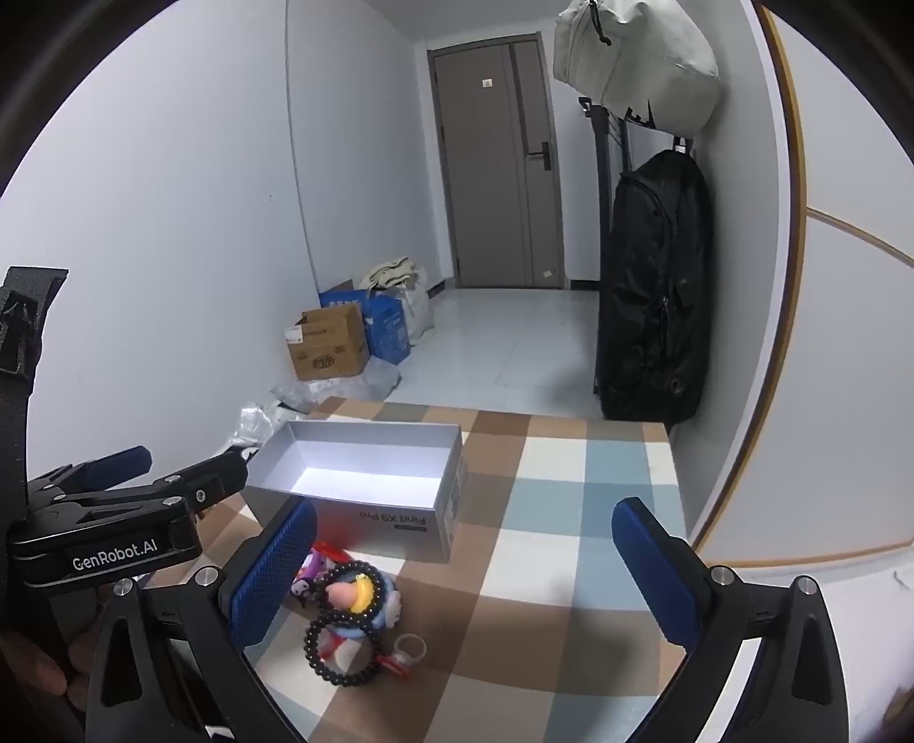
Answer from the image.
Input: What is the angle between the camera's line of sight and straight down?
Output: About 65 deg.
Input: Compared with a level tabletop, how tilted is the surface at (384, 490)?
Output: About 3 deg.
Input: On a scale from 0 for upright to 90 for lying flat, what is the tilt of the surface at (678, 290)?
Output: About 4 deg.
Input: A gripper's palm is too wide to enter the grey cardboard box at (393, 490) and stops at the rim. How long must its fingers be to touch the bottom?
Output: About 6.0 cm.
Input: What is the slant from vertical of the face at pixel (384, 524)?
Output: About 0 deg.
